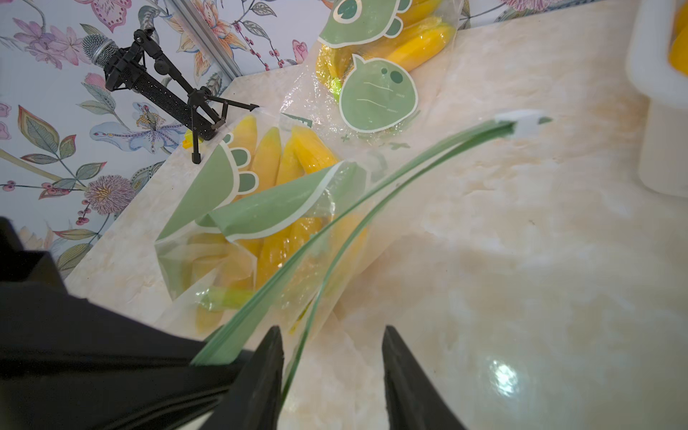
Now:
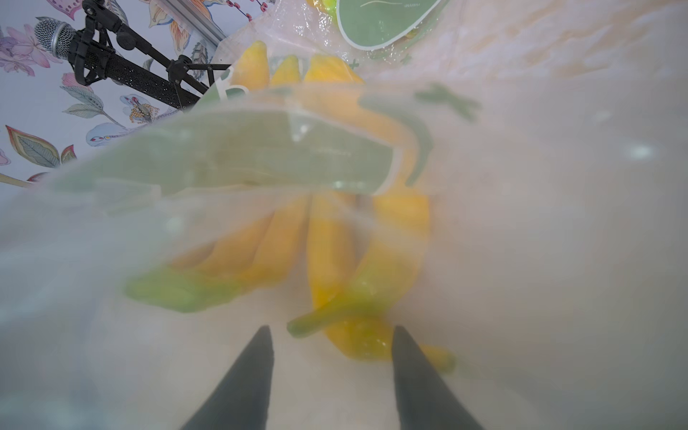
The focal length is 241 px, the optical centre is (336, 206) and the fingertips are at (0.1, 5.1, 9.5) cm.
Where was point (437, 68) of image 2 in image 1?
[403, 157]
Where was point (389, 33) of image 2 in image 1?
[374, 125]
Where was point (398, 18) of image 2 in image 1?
[382, 116]
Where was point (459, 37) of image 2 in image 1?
[419, 142]
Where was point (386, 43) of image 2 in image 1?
[371, 130]
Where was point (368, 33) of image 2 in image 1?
[359, 119]
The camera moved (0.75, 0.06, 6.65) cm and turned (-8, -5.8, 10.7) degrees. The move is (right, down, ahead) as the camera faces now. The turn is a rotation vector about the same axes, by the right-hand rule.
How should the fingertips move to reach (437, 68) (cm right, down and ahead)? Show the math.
In image 1: (403, 157)
Lens distortion: small, but non-square pixels can throw off triangulation
Depth ≈ 20.4 cm
Right of the camera ≈ 8.6 cm
Down from the camera ≈ -10.9 cm
Offset = (right, down, depth) − fingertips = (8.6, -10.9, 20.4) − (0.1, 5.1, 9.5) = (8.5, -16.0, 10.9) cm
Would the fingertips close on that exact spot? no
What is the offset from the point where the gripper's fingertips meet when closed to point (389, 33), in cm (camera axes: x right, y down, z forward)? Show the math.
In image 1: (374, 125)
Lens distortion: small, but non-square pixels can throw off triangulation
Depth ≈ 23.5 cm
Right of the camera ≈ 5.3 cm
Down from the camera ≈ -15.7 cm
Offset = (right, down, depth) − fingertips = (5.3, -15.7, 23.5) − (0.1, 5.1, 9.5) = (5.2, -20.8, 14.0) cm
Would the fingertips close on that exact spot? no
